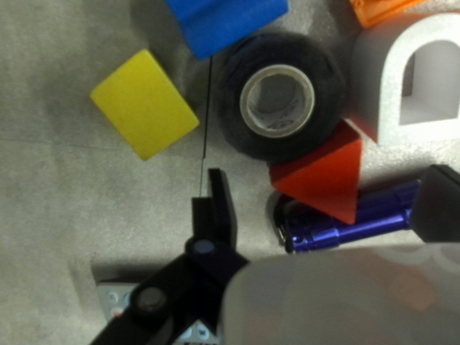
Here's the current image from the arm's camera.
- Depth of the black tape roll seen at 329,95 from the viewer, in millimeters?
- 143 mm
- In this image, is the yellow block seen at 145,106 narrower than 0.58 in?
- nope
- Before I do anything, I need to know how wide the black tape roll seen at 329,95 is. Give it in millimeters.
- 54 mm
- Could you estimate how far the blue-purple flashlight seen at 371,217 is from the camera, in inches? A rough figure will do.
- 7 in
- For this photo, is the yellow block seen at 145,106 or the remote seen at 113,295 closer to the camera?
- the yellow block
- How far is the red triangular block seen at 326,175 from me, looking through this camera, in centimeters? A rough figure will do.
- 15 cm
